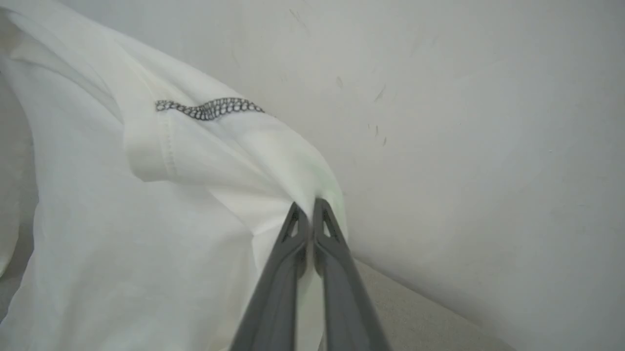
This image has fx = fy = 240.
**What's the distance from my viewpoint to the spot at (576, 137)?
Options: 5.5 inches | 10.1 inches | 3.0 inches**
10.1 inches

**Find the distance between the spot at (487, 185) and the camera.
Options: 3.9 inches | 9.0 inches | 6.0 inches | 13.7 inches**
13.7 inches

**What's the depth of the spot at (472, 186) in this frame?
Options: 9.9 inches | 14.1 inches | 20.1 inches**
14.1 inches

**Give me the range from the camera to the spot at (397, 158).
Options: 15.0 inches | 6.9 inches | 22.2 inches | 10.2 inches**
15.0 inches

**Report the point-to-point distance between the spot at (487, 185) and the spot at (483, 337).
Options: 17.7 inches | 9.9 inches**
9.9 inches

